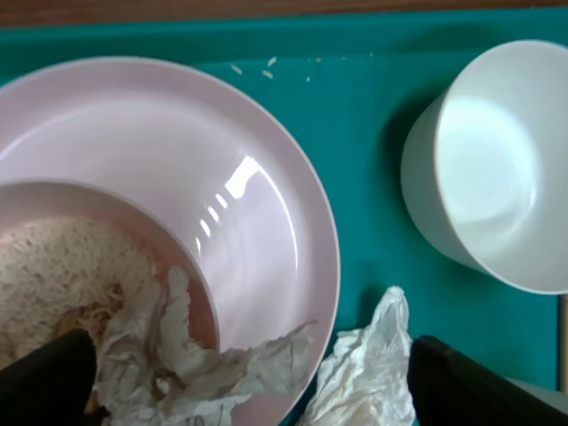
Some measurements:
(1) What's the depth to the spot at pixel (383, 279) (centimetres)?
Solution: It's 21.5 centimetres away.
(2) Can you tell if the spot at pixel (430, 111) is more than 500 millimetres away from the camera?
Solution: no
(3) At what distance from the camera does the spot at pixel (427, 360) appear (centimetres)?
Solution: Close to 8.9 centimetres.
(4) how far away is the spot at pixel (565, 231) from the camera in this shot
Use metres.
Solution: It's 0.219 metres away.
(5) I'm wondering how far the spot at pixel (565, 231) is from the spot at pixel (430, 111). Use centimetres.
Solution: Looks like 10.4 centimetres.
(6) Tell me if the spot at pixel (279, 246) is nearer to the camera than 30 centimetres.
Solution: yes
